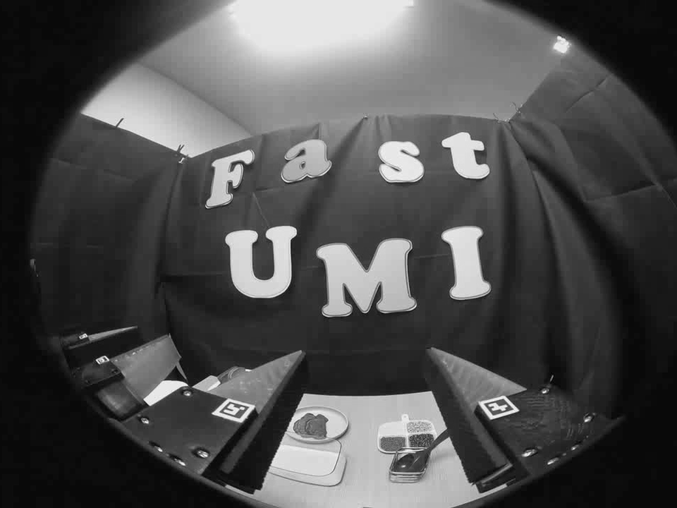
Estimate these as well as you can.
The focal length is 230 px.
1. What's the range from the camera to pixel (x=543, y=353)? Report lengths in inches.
20.3
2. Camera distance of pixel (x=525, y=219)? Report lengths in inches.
26.2
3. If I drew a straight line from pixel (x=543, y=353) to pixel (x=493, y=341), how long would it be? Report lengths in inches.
9.6
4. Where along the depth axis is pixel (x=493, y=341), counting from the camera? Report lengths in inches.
25.8
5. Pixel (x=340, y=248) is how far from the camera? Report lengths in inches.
31.7
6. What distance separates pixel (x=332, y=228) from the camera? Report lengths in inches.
32.3
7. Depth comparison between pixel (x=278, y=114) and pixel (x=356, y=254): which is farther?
pixel (x=278, y=114)
